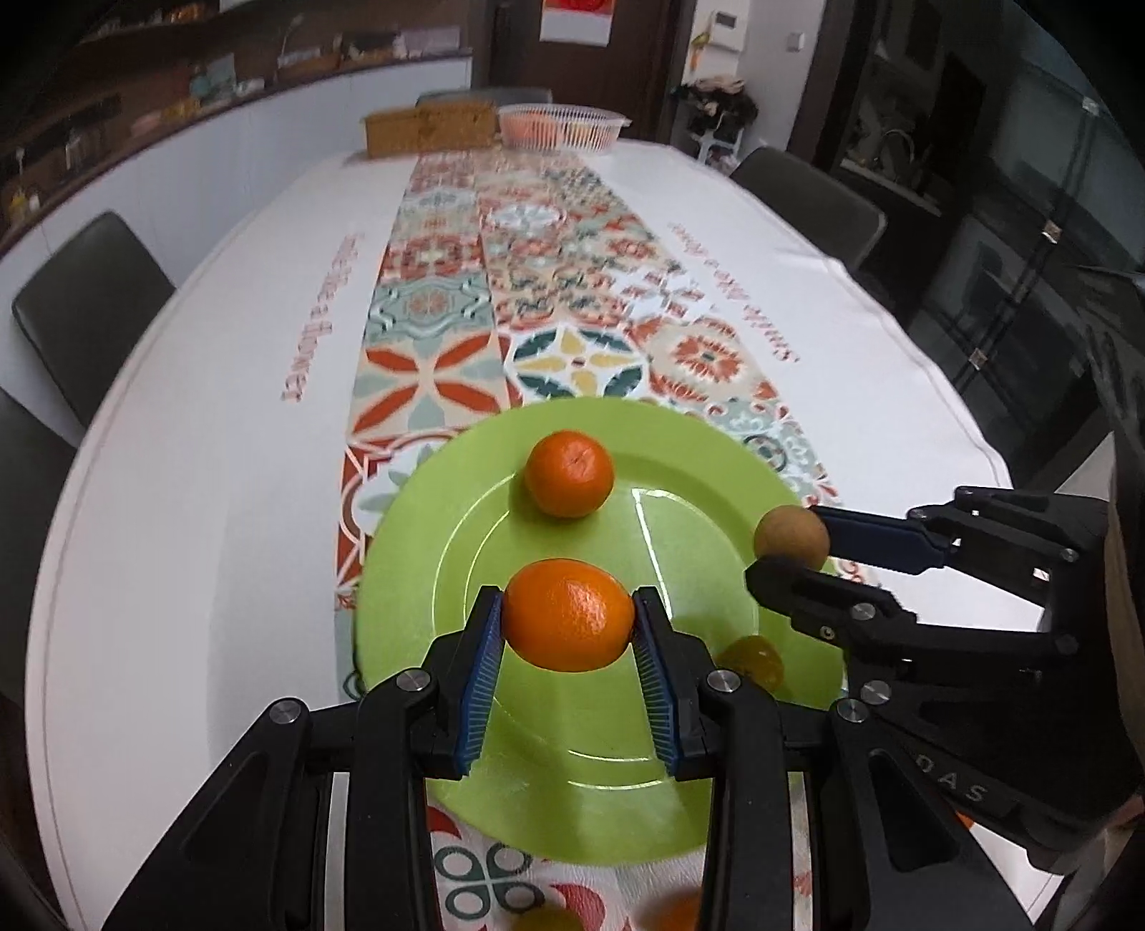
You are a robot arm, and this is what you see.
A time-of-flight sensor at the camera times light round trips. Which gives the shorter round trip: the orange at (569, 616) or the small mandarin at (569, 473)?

the orange

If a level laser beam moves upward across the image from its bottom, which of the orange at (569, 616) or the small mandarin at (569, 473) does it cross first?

the orange

